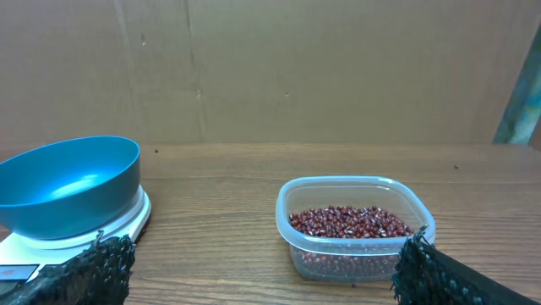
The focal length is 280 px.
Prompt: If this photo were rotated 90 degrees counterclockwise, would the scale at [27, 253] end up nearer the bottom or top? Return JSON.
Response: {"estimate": "bottom"}

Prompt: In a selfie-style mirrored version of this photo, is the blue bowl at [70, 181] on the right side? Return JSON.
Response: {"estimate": "yes"}

